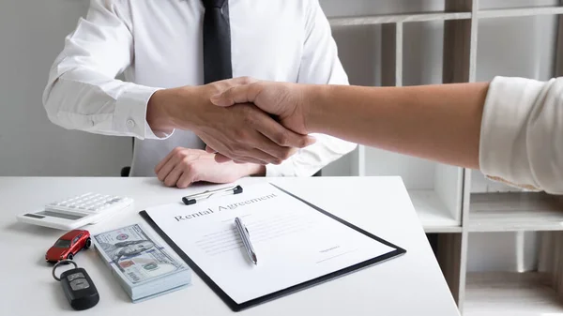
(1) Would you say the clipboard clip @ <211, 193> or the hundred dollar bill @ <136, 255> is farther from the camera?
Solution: The clipboard clip lies farther out.
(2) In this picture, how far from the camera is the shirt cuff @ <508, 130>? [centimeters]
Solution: It's 91.4 cm away.
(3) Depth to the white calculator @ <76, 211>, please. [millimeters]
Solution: Depth: 1133 mm.
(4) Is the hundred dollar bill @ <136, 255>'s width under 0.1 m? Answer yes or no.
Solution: yes
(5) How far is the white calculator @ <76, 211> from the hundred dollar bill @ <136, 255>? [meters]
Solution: Best guess: 0.199 m.
